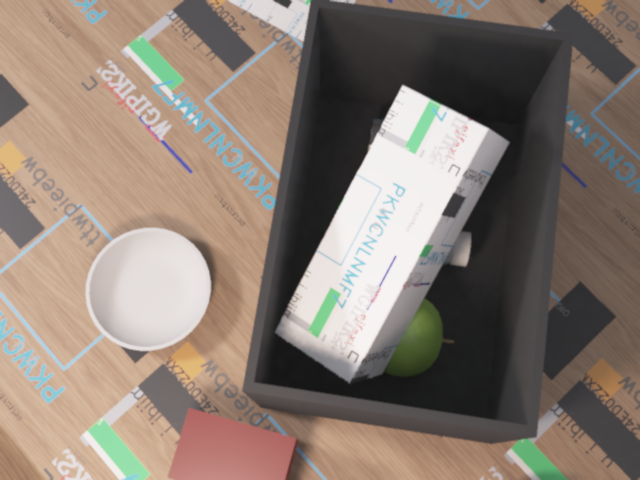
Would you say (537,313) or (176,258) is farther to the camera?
(176,258)

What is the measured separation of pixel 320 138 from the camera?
2.683 feet

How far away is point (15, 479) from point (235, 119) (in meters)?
0.996

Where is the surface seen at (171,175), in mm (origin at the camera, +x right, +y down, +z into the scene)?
(-138, -60, 813)

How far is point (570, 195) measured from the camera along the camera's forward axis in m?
0.805

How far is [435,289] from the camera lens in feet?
2.563

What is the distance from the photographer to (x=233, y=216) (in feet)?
2.634

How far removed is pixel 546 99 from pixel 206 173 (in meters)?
0.313

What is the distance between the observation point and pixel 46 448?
0.752 m

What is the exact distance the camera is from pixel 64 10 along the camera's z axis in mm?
857

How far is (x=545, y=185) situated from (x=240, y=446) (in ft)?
1.016

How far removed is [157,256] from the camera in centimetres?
78.9

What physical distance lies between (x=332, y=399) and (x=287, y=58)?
378 millimetres

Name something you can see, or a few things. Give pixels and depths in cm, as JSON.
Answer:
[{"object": "bowl", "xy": [148, 289], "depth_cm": 78.2}]

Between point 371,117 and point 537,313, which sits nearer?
point 537,313

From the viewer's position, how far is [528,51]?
2.240 ft

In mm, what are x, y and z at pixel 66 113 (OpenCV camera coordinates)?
(-240, -120, 830)

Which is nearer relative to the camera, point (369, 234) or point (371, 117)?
point (369, 234)
